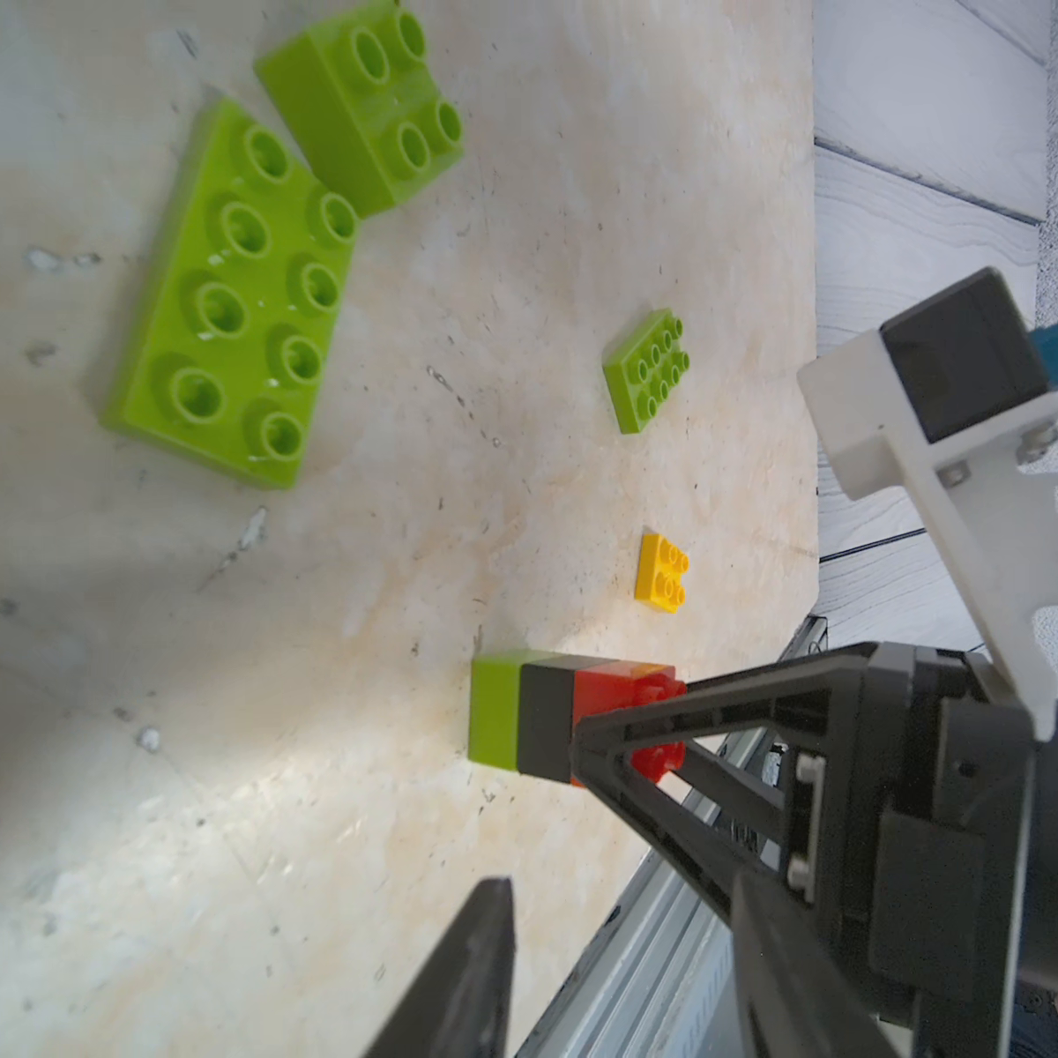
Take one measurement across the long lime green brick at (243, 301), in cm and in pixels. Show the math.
Real span ≈ 6.2 cm
Endpoints: (196, 458), (289, 151)
Span in pixels = √((289 − 196)² + (458 − 151)²) = 321 px
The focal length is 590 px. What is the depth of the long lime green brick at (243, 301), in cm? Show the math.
Depth = focal length × real span ÷ span in pixels = 590 × 6.2 ÷ 321 = 11.4 cm
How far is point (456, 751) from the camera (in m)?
0.182
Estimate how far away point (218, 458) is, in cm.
11.2
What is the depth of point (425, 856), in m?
0.172
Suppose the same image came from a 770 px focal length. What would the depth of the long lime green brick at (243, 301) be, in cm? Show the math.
Depth = focal length × real span ÷ span in pixels = 770 × 6.2 ÷ 321 = 14.9 cm
